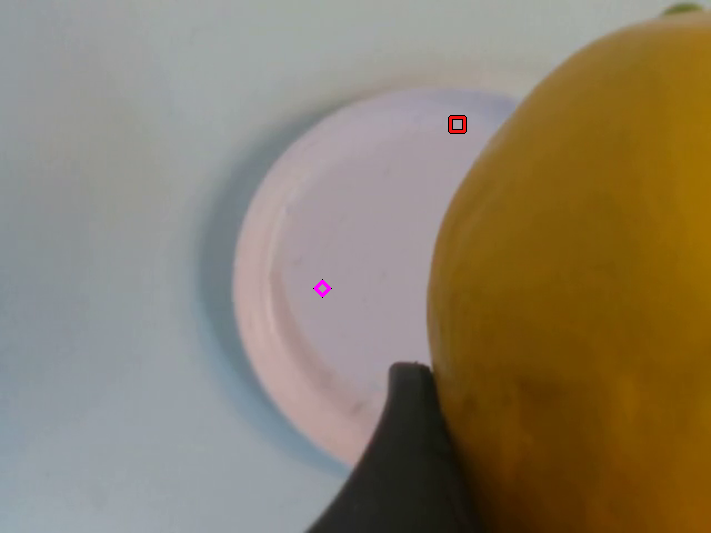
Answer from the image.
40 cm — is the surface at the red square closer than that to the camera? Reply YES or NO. YES
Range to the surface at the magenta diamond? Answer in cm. 32.0
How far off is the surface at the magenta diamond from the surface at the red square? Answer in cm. 9.8
